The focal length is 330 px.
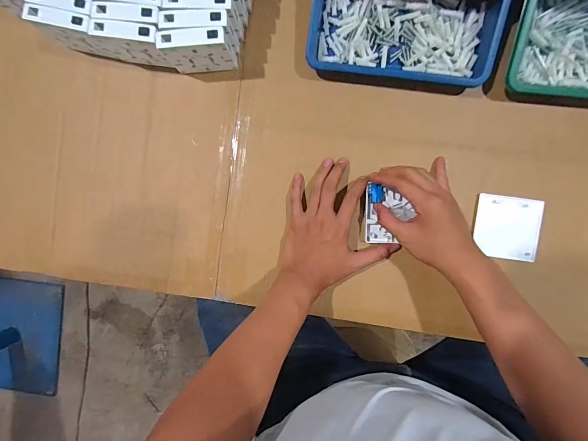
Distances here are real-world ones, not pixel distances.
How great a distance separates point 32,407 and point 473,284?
1788 millimetres

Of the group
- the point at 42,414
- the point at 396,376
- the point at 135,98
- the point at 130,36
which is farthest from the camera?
the point at 42,414

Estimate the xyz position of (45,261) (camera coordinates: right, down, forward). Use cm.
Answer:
(-39.8, 6.6, 51.5)

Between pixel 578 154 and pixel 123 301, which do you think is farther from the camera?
pixel 123 301

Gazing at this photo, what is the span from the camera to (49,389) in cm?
129.8

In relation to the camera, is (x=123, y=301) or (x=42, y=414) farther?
(x=42, y=414)

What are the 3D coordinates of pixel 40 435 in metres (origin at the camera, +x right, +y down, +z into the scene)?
(-1.089, 0.920, 1.398)

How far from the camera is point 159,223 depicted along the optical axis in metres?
0.50

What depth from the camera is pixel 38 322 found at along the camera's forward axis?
1.27 m

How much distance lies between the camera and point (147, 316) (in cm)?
126.7

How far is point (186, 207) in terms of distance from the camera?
50.0 centimetres

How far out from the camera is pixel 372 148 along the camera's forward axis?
506 millimetres

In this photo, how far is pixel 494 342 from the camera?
384 mm

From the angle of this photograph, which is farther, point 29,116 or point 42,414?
point 42,414

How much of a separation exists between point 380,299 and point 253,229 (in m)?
0.21

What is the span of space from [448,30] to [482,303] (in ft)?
1.14

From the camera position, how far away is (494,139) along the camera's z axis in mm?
487

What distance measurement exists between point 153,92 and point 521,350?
1.900 ft

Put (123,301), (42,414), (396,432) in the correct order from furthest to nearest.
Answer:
(42,414)
(123,301)
(396,432)

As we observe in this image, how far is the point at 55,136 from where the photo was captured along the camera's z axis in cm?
49.7

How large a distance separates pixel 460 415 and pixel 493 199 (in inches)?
11.14

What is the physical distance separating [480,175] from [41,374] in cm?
165.5

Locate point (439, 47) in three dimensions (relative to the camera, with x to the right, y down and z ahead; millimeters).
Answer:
(194, -232, 445)
